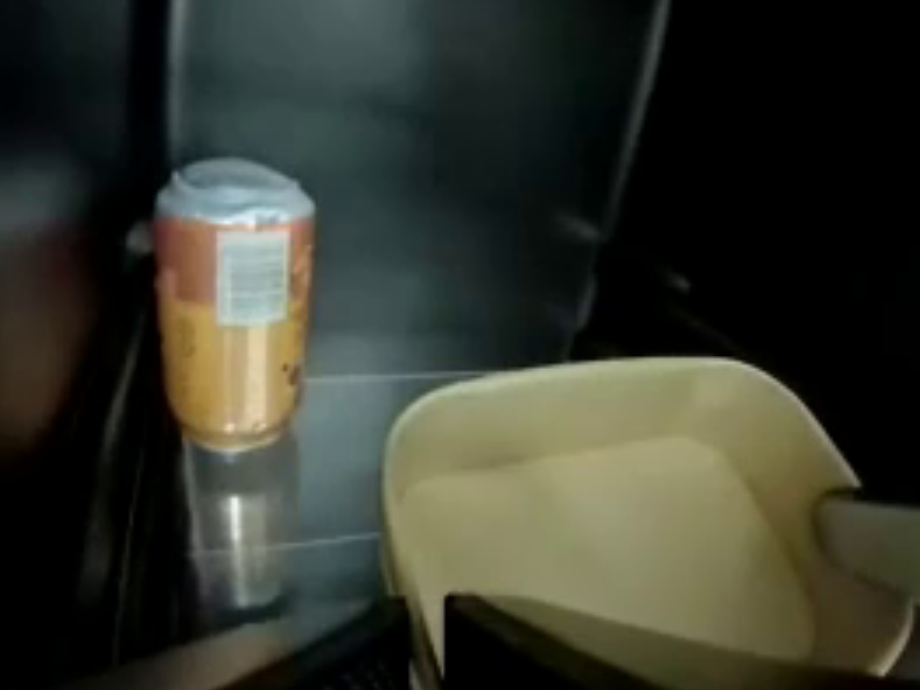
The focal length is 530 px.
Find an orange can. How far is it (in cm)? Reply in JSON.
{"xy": [232, 218], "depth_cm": 18.4}
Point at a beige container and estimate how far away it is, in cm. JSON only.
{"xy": [652, 492], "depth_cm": 16.4}
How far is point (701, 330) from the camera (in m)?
0.293
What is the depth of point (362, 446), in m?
0.352
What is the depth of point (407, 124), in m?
0.283
